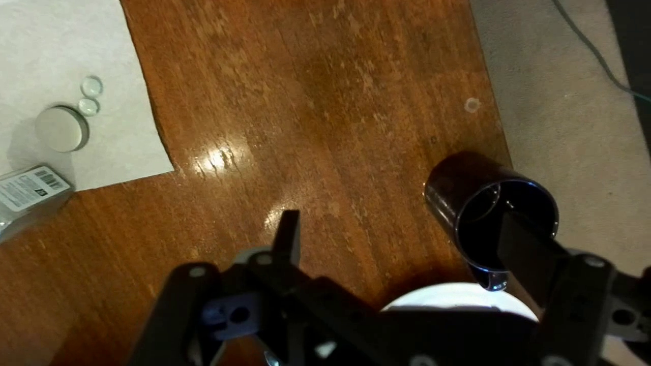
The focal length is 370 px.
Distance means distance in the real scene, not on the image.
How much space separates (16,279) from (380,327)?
19.03 inches

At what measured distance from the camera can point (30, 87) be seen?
1.141 feet

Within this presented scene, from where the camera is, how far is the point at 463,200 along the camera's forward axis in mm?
295

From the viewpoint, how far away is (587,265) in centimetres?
11.4

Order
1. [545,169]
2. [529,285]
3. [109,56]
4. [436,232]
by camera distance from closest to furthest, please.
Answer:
1. [529,285]
2. [109,56]
3. [436,232]
4. [545,169]

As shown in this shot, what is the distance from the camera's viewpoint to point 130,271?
405mm

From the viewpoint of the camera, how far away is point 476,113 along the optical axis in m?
0.364

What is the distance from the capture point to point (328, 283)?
3.80 inches

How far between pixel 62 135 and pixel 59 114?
0.020 meters

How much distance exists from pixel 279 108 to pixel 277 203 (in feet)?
0.319

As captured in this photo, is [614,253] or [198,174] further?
[614,253]

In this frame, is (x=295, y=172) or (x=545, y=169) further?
(x=545, y=169)

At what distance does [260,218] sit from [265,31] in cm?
18.3

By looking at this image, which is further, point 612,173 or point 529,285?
point 612,173

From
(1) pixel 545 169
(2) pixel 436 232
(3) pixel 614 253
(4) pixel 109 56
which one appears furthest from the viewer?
(3) pixel 614 253

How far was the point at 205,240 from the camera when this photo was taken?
39.6 centimetres

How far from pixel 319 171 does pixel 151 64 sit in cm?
18.5

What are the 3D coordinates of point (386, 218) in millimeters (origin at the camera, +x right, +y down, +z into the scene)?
(61, 36, 392)

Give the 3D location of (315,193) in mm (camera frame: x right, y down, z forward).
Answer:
(-14, 10, 384)

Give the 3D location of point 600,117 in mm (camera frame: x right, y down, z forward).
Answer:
(820, -202, 1128)

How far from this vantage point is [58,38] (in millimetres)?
335

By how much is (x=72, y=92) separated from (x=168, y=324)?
0.352 metres

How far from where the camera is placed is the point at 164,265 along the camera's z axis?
40.4 cm
